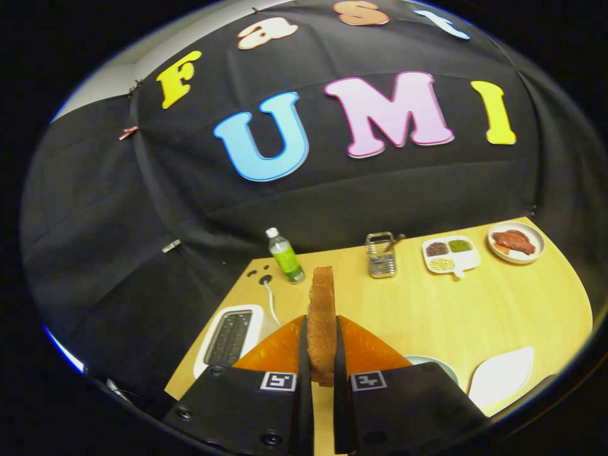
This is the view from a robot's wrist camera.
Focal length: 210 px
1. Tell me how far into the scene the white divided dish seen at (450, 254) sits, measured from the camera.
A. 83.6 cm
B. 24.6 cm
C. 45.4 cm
C
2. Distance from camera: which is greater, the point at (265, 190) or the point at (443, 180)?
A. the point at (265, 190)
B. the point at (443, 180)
A
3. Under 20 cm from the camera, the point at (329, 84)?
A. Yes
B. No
B
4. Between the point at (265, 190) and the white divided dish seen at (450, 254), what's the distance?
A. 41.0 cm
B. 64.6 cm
B
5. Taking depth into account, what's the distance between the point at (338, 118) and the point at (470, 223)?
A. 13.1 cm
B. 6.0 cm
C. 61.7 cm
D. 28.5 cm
C
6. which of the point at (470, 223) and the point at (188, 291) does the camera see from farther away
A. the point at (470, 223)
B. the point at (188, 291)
B
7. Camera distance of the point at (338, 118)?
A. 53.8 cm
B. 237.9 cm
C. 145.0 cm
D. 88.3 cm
A
